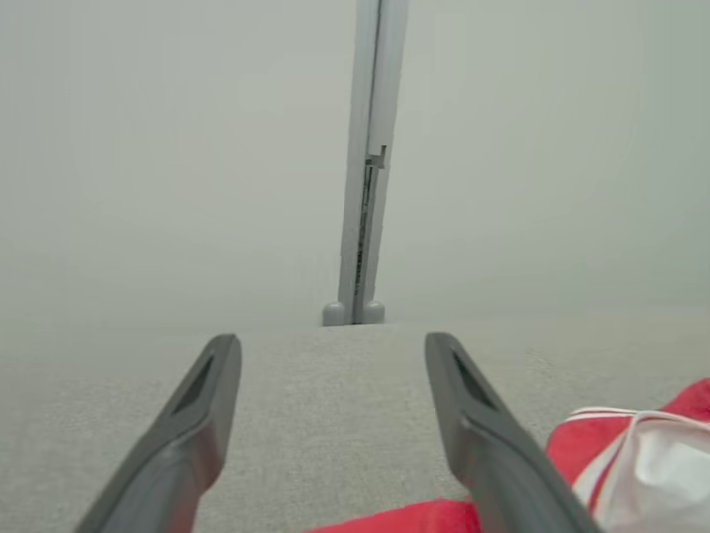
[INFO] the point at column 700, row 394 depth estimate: 22 cm
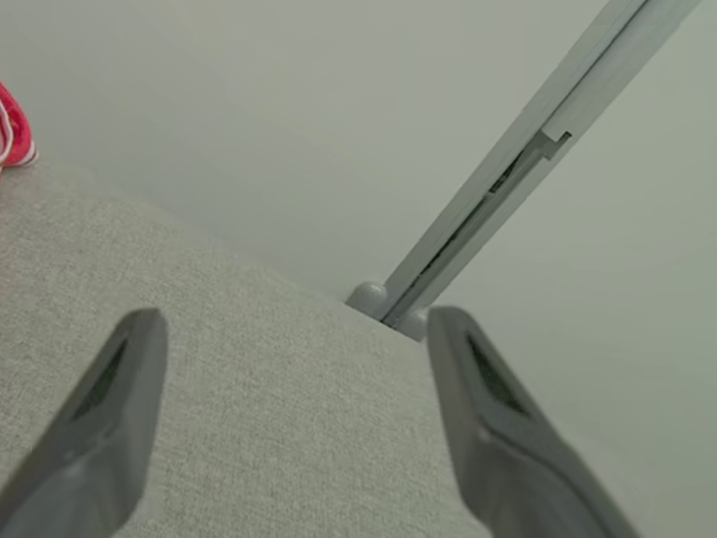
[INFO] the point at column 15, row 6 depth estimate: 61 cm
